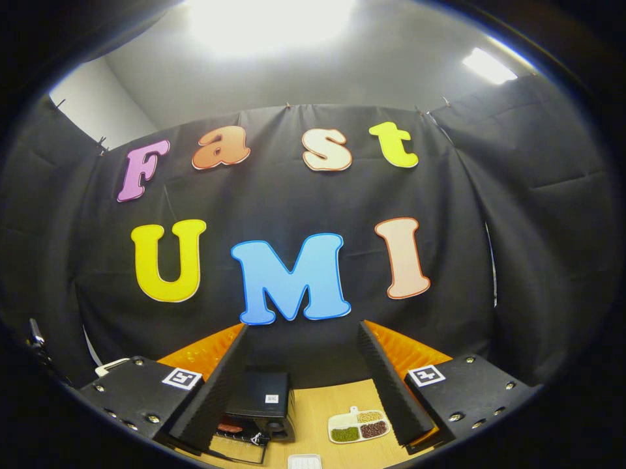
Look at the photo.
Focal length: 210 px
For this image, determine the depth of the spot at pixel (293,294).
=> roughly 58.5 centimeters
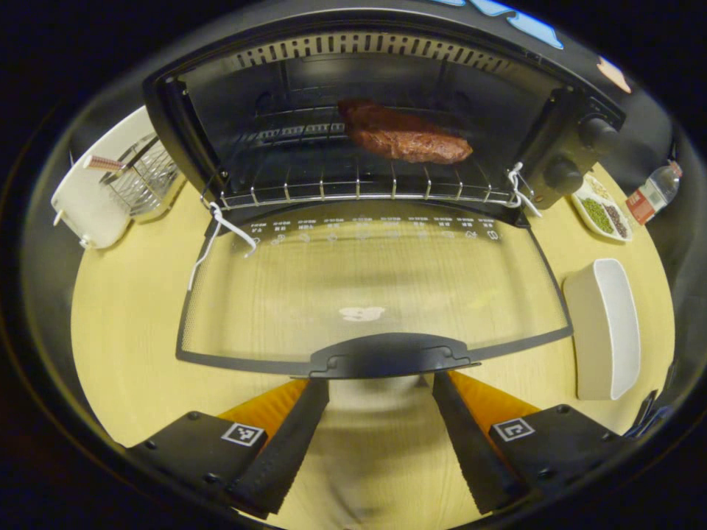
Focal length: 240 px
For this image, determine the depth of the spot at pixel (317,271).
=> roughly 18.2 centimeters
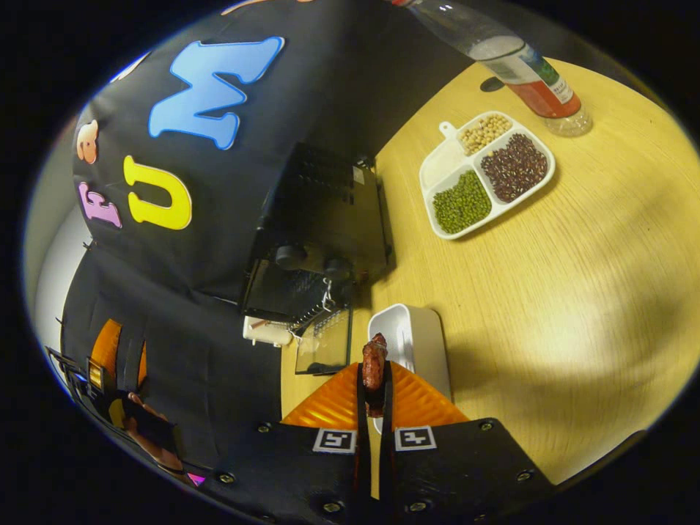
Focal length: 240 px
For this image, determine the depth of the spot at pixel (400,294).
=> roughly 28.9 centimeters
